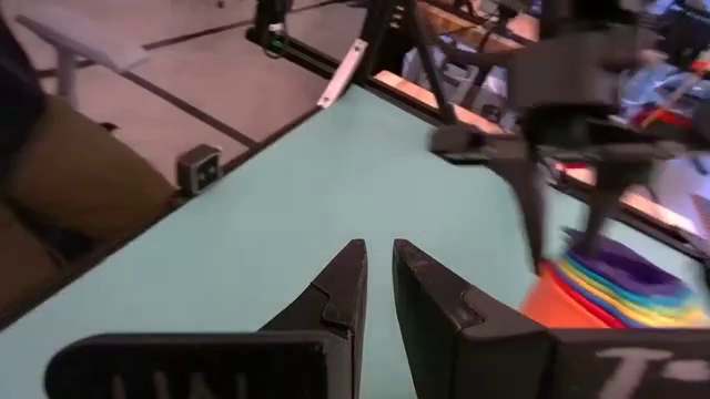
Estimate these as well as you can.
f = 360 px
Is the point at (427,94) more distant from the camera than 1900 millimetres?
no
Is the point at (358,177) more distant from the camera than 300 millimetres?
yes
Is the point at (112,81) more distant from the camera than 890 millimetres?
yes
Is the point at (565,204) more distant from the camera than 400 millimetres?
yes
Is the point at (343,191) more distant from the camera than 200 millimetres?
yes
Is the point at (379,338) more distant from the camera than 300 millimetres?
yes
